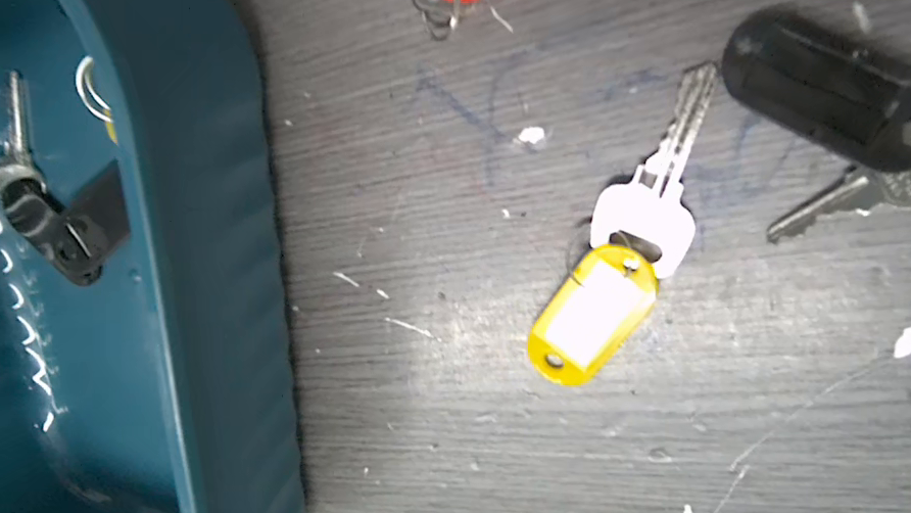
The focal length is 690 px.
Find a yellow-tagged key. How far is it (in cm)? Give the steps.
Pixel: (603, 301)
Edges: (560, 289), (624, 341)
Apparent size = √((624 - 560)² + (341 - 289)²) = 82 px
Real size ≈ 2.3 cm
Distance from the camera = focal length · real size / apparent size = 690 · 2.3 / 82 = 19.4 cm
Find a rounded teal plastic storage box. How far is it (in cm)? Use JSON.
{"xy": [72, 425], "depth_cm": 29.4}
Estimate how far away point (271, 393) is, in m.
0.22
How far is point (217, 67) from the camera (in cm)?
18.8
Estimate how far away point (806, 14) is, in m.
0.15
